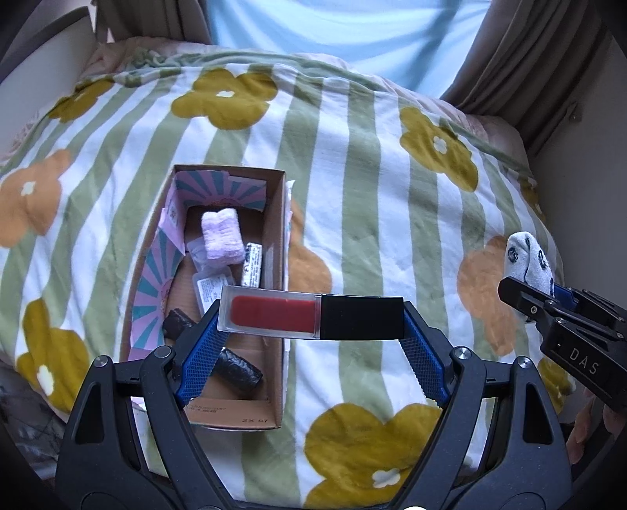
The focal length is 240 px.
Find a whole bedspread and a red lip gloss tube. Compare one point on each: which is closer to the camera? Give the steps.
Whole bedspread: at (403, 204), depth: about 46.8 cm
Red lip gloss tube: at (281, 314), depth: about 9.8 cm
Depths: 9.8 < 46.8
Closer: red lip gloss tube
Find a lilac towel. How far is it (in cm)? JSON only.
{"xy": [220, 227], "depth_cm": 30.7}
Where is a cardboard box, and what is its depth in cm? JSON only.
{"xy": [162, 291], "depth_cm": 27.3}
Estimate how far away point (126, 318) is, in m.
0.191
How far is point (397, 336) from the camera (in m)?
0.100
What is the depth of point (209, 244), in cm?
29.7
